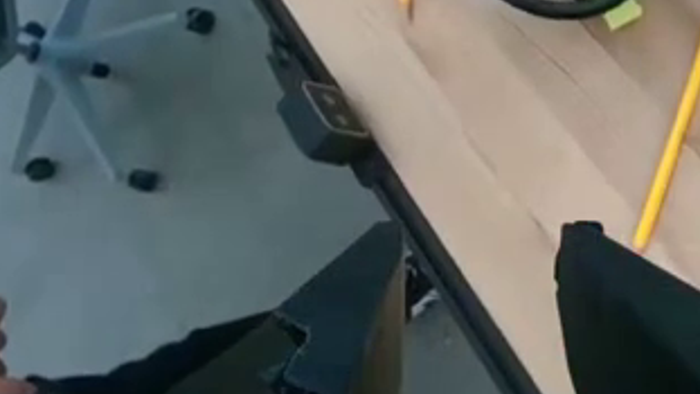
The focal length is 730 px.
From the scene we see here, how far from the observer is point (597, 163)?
1.323 feet

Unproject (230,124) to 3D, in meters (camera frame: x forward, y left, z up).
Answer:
(1.668, 0.263, 0.166)

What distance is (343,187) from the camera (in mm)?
1489

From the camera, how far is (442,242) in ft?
1.489

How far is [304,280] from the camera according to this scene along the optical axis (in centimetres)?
152.1

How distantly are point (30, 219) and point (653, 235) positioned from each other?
1928 millimetres

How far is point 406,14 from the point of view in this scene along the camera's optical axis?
48.1cm

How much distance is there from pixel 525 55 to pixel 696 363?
0.388 metres

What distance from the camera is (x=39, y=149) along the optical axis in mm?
2038

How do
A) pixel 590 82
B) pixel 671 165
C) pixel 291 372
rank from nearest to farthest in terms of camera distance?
1. pixel 291 372
2. pixel 671 165
3. pixel 590 82

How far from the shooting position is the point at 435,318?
1.351 metres

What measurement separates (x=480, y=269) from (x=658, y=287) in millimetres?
361

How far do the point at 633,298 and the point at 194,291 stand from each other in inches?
65.13

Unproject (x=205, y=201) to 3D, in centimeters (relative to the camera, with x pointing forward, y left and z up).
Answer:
(169.0, 31.8, -0.5)

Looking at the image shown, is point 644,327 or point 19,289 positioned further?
point 19,289

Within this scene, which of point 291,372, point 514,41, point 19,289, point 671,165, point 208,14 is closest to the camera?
point 291,372

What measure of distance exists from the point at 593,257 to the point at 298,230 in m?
1.457

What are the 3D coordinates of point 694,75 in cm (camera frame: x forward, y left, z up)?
(37.2, -18.5, 6.5)

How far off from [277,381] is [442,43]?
422mm

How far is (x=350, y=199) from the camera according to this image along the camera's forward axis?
1.477m

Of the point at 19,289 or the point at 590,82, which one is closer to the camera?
the point at 590,82

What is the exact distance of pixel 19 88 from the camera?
2.123 m

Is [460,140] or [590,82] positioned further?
[460,140]
